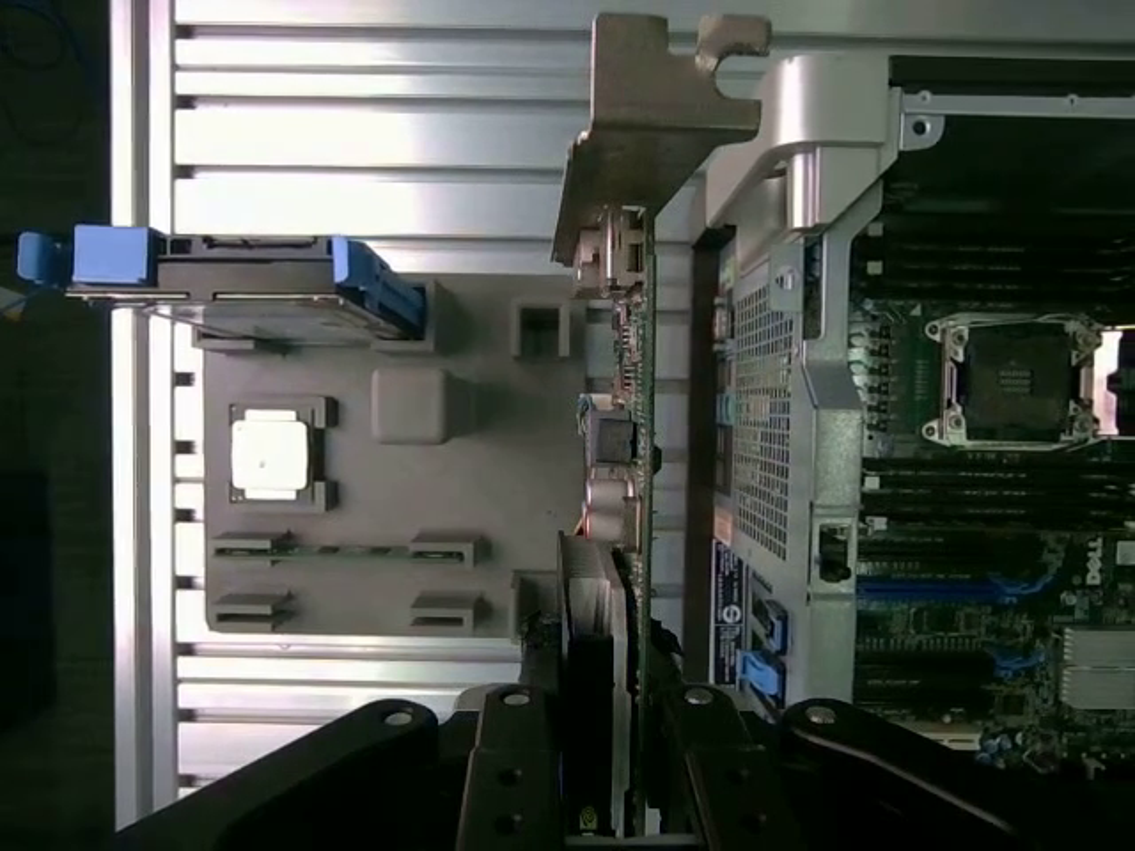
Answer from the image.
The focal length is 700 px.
**How much jaw opening does the CPU socket at x=1015, y=371 require?
Options: 8.1 cm | 1.9 cm | 4.0 cm | 0.9 cm**
8.1 cm

